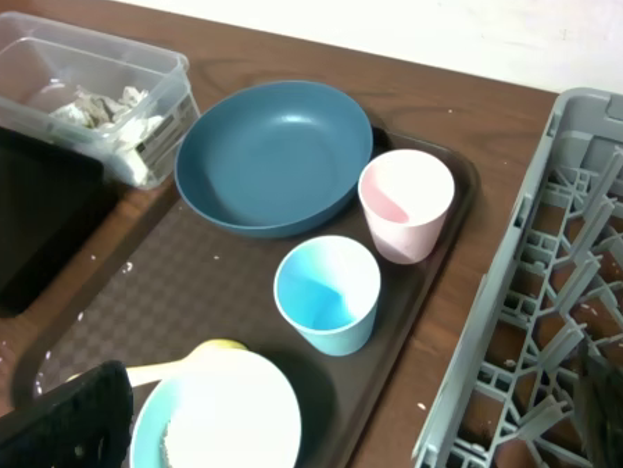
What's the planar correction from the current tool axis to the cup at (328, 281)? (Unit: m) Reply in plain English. Aligning the claw with the cup at (328, 281) in the gripper frame takes 0.014 m to the left and 0.117 m down.
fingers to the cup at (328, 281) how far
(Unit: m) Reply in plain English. Right now, the cup at (328, 281) is 0.272 m from the gripper tips.
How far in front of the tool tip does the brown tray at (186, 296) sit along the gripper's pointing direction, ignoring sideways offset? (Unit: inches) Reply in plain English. The gripper's remaining advance to be level with the brown tray at (186, 296) is 11.3 in.
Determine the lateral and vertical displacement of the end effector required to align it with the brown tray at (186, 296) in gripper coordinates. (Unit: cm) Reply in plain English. In the gripper's own frame, pointing the fingers straight at the brown tray at (186, 296) calls for a shift of 15.0 cm to the left and 15.9 cm down.
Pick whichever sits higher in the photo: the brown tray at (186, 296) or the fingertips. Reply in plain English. In the photo, the brown tray at (186, 296) appears higher than the fingertips.
